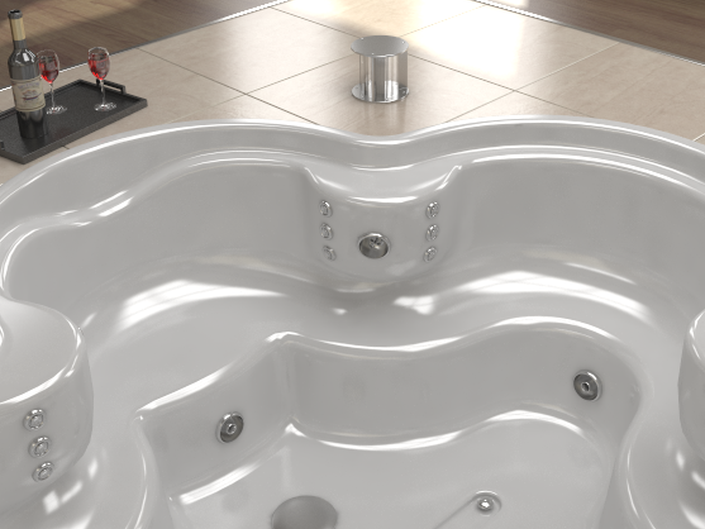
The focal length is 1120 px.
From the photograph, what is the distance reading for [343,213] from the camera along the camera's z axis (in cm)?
256

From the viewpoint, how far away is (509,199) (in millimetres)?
2757

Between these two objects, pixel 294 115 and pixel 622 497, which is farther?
pixel 294 115

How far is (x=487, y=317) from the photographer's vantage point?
108 inches

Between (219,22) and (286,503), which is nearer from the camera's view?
(286,503)

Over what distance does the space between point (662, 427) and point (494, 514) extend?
0.43 meters

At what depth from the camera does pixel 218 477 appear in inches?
103

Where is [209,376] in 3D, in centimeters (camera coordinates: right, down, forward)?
(-32, 25, 256)

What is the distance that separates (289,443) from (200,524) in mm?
314

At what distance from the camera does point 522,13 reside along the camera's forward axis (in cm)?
342

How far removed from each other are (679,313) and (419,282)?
62 centimetres

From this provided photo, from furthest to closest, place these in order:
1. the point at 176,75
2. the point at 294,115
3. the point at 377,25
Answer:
the point at 377,25 > the point at 176,75 > the point at 294,115

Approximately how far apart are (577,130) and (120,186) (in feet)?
3.66

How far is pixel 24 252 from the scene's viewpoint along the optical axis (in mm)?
2425

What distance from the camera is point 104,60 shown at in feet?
9.08

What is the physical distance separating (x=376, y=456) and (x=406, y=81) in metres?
0.97

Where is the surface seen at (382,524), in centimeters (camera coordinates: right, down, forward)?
(7, 57, 250)

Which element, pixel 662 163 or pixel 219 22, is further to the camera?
pixel 219 22

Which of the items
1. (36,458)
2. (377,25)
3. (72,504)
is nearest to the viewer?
(36,458)

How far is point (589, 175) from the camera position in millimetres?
2695

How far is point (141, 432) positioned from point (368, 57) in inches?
42.8

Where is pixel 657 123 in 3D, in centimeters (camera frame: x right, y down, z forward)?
(75, -35, 273)

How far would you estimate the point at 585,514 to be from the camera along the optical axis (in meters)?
2.51
